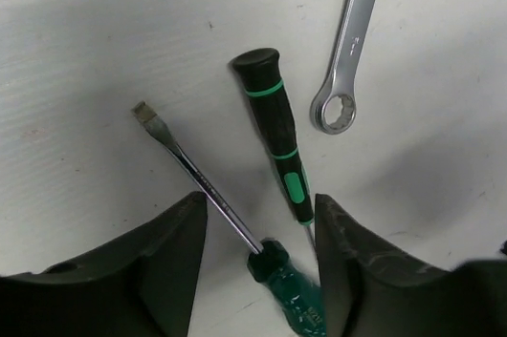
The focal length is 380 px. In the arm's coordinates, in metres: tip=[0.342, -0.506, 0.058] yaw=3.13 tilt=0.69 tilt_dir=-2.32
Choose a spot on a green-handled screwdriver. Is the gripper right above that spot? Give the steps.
Green-handled screwdriver: pixel (296, 293)
Where the gripper would land: (227, 169)
Offset right in the image ≈ 0.029 m
Offset up in the image ≈ -0.073 m
Image right, in the arm's axes = (cos(yaw), sin(yaw)) = (cos(3.13), sin(3.13)) = (-1.000, 0.012)
Image up, in the arm's axes = (-sin(yaw), cos(yaw)) = (-0.012, -1.000)
Move = offset right × image right + offset up × image up = 0.029 × (-1.000, 0.012) + (-0.073) × (-0.012, -1.000) = (-0.028, 0.073) m
Target = tip + move = (0.342, -0.506) + (-0.028, 0.073) = (0.314, -0.433) m
Length of the move = √((-0.028)² + 0.073²) = 0.078 m
Lined up (within 0.02 m)? 0.078 ≥ 0.02, so no
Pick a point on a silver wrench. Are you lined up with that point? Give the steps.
Silver wrench: pixel (352, 40)
Where the gripper would land: (227, 169)
Offset right in the image ≈ 0.062 m
Offset up in the image ≈ 0.057 m
Image right, in the arm's axes = (cos(yaw), sin(yaw)) = (cos(3.13), sin(3.13)) = (-1.000, 0.012)
Image up, in the arm's axes = (-sin(yaw), cos(yaw)) = (-0.012, -1.000)
Move = offset right × image right + offset up × image up = 0.062 × (-1.000, 0.012) + 0.057 × (-0.012, -1.000) = (-0.063, -0.056) m
Target = tip + move = (0.342, -0.506) + (-0.063, -0.056) = (0.279, -0.562) m
Length of the move = √((-0.063)² + (-0.056)²) = 0.084 m
Lined up (within 0.02 m)? 0.084 ≥ 0.02, so no
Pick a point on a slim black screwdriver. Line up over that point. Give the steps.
Slim black screwdriver: pixel (275, 131)
Where the gripper would land: (227, 169)
Offset right in the image ≈ 0.019 m
Offset up in the image ≈ 0.020 m
Image right, in the arm's axes = (cos(yaw), sin(yaw)) = (cos(3.13), sin(3.13)) = (-1.000, 0.012)
Image up, in the arm's axes = (-sin(yaw), cos(yaw)) = (-0.012, -1.000)
Move = offset right × image right + offset up × image up = 0.019 × (-1.000, 0.012) + 0.020 × (-0.012, -1.000) = (-0.019, -0.020) m
Target = tip + move = (0.342, -0.506) + (-0.019, -0.020) = (0.323, -0.526) m
Length of the move = √((-0.019)² + (-0.020)²) = 0.028 m
Lined up already (within 0.02 m)? 0.028 ≥ 0.02, so no
